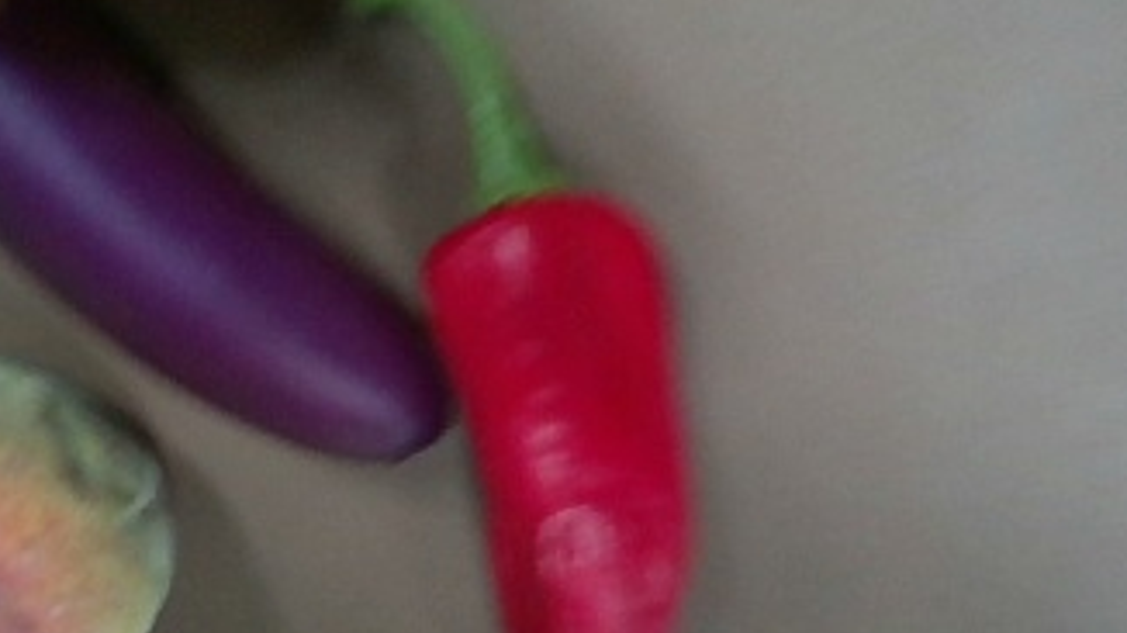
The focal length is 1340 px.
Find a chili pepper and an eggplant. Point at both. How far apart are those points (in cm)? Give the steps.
Chili pepper: at (547, 288), depth: about 22.5 cm
Eggplant: at (39, 115), depth: about 21.4 cm
Difference in the image plane: about 8.6 cm
Depth difference = 22.5 - 21.4 = 1.1 cm
Straight-line distance = sqrt(difference in the image plane^2 + depth difference^2) = sqrt(8.6^2 + 1.1^2) = 8.7 cm
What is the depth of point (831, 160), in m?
0.24
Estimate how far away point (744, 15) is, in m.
0.24
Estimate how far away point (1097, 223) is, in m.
0.24
